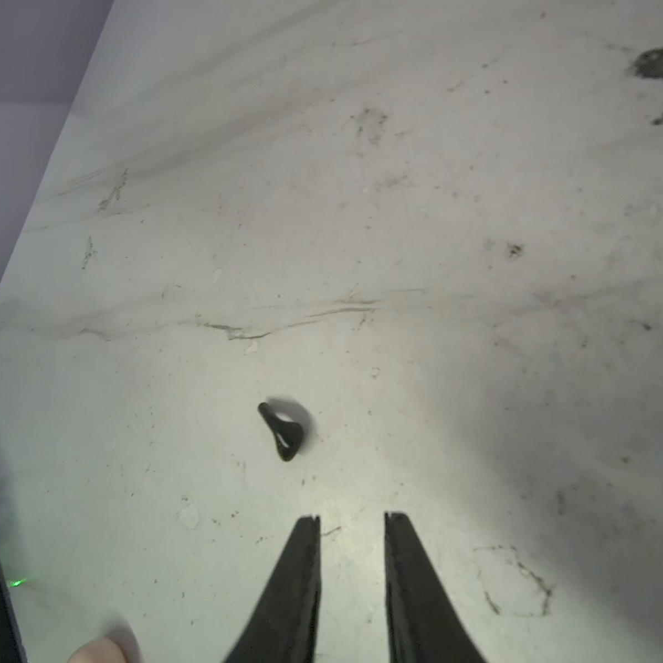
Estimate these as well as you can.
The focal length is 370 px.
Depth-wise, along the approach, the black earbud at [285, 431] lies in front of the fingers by 3in.
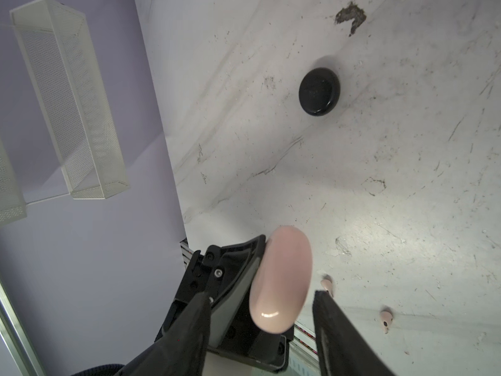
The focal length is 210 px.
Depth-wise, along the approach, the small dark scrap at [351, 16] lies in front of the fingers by 8in.
